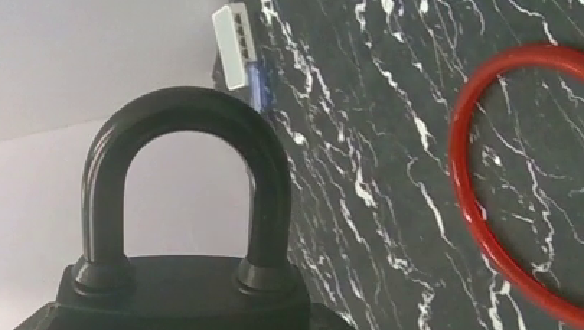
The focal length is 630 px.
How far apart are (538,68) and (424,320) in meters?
0.27

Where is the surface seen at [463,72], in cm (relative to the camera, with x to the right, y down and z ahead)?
(12.2, -6.5, 48.8)

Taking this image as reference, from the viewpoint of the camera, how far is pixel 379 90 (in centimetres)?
58.8

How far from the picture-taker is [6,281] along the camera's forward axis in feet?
2.67

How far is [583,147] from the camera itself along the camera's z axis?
40.7cm

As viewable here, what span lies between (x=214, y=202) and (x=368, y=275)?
349mm

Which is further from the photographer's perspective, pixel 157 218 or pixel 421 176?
pixel 157 218

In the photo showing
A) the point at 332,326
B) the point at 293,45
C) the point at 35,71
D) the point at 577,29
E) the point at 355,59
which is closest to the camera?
the point at 332,326

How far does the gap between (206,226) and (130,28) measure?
0.31 meters

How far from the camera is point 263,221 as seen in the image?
135mm

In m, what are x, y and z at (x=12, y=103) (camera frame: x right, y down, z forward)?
(-0.397, -0.090, 0.855)

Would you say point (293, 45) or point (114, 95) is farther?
point (114, 95)

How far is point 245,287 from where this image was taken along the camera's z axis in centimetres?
13.4

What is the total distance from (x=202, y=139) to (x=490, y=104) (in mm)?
609

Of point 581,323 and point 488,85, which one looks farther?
point 488,85

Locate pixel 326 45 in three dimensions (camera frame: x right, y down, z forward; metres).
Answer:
(0.031, -0.118, 0.656)

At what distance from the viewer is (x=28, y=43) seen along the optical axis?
773mm

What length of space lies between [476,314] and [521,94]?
0.625ft

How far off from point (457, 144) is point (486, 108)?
0.121 feet

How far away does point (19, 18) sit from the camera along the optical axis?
0.73 metres

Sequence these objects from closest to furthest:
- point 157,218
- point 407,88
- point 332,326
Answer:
1. point 332,326
2. point 407,88
3. point 157,218

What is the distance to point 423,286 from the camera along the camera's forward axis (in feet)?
1.94

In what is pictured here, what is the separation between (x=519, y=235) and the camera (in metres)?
0.47
